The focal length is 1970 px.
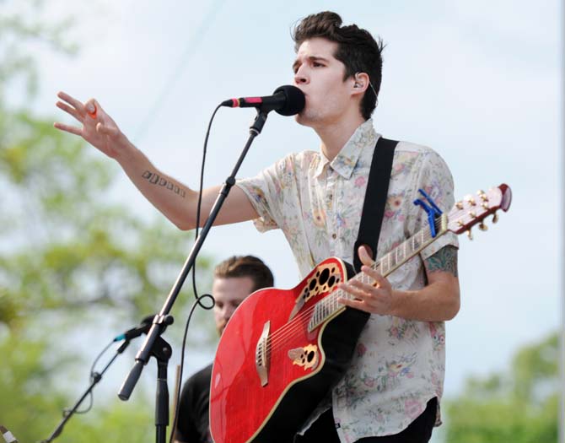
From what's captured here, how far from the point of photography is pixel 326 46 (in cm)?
712

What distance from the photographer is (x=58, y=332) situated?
113 ft

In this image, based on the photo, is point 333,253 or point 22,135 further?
point 22,135

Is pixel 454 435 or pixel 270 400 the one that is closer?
pixel 270 400

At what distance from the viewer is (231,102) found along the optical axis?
259 inches

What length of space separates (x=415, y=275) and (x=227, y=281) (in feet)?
11.3

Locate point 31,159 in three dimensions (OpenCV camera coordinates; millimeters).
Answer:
(-4825, -1184, 37906)

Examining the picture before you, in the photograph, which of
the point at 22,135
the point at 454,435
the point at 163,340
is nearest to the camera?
the point at 163,340

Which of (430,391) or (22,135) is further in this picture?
(22,135)

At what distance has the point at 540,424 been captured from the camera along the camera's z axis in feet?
203

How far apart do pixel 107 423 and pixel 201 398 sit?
24105 mm

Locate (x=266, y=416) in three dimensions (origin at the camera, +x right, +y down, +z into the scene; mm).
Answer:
(-51, 637, 6449)

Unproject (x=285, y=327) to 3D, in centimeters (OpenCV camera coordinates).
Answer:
(1, 36, 669)

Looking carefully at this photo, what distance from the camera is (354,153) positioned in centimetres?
680

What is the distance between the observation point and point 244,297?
970 centimetres

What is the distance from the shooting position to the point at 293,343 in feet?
21.2

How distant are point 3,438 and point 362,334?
1.24 m

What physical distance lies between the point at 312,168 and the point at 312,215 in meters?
0.29

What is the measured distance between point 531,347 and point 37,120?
131 feet

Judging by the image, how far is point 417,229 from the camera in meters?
6.41

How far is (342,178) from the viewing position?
6.75m

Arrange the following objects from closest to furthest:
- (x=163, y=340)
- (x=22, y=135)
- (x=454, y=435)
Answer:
1. (x=163, y=340)
2. (x=22, y=135)
3. (x=454, y=435)

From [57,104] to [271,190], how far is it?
0.85 meters
